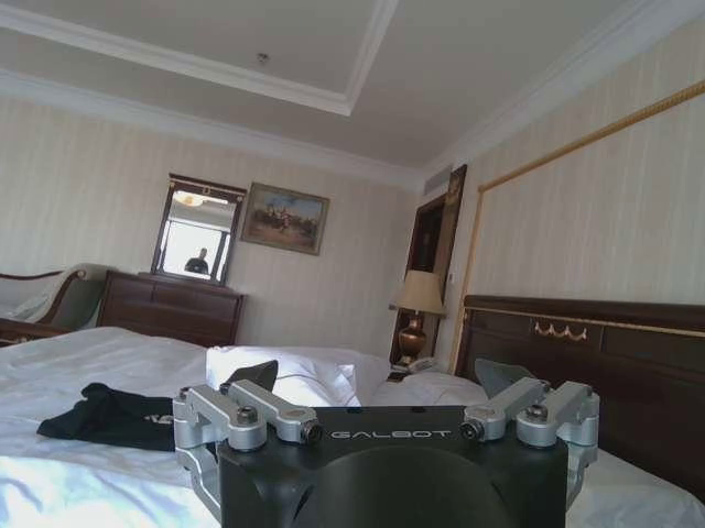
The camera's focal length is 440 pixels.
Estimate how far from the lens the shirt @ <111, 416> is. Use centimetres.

Approx. 99.7 cm

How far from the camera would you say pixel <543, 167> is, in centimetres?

Approx. 234.6 cm

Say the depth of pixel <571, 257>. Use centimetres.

Approx. 195.8 cm

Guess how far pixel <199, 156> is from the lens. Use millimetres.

Approx. 4180 mm

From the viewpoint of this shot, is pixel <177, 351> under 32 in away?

No

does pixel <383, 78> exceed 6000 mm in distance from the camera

No

